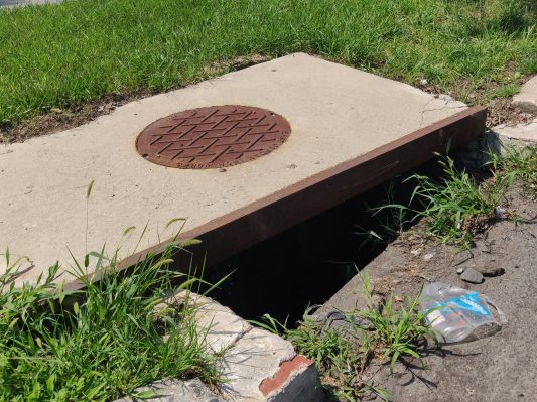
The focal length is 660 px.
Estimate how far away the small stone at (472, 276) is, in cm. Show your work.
Opposite edges: (462, 272), (484, 280)
Physical size ≈ 9.8 cm
Apparent size = √((484 - 462)² + (280 - 272)²) = 23 px
Depth = focal length · physical size / apparent size = 660 · 9.8 / 23 = 281.2 cm
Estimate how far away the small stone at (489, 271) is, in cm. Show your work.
Opposite edges: (477, 270), (505, 269)
Physical size ≈ 11.6 cm
Apparent size = √((505 - 477)² + (270 - 269)²) = 28 px
Depth = focal length · physical size / apparent size = 660 · 11.6 / 28 = 273.4 cm
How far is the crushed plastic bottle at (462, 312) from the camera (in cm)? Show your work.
Opposite edges: (422, 311), (502, 312)
Physical size ≈ 30.5 cm
Apparent size = √((502 - 422)² + (312 - 311)²) = 80 px
Depth = focal length · physical size / apparent size = 660 · 30.5 / 80 = 251.6 cm
